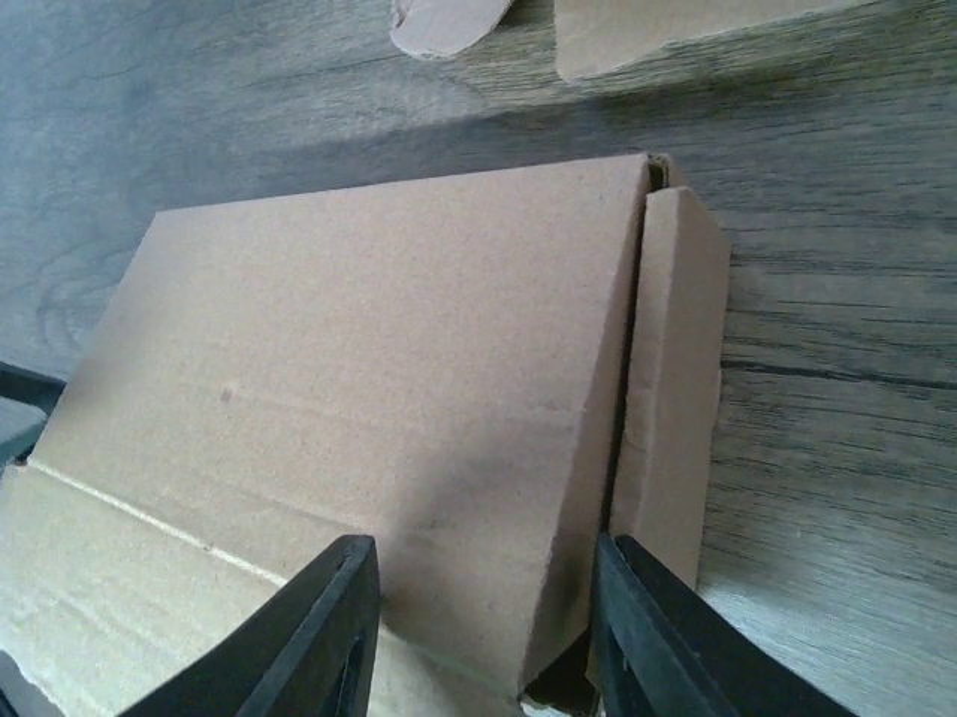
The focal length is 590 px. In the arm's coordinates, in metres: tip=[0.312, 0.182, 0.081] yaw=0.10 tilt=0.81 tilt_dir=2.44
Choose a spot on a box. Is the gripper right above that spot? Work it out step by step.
Box: pixel (376, 344)
Where the gripper would land: (485, 568)
Error right in the image ~ -0.029 m
Error up in the image ~ 0.039 m
Image right, in the arm's axes = (cos(yaw), sin(yaw)) = (cos(0.10), sin(0.10)) = (0.995, 0.100)
Image up, in the arm's axes = (-sin(yaw), cos(yaw)) = (-0.100, 0.995)
Move = error right * image right + error up * image up = -0.029 * (0.995, 0.100) + 0.039 * (-0.100, 0.995) = (-0.033, 0.036) m
New position = tip + move = (0.312, 0.182) + (-0.033, 0.036) = (0.279, 0.218) m
Distance to move = sqrt((-0.033)**2 + 0.036**2) = 0.049 m
Lined up (within 0.02 m)? 0.049 >= 0.02, so no
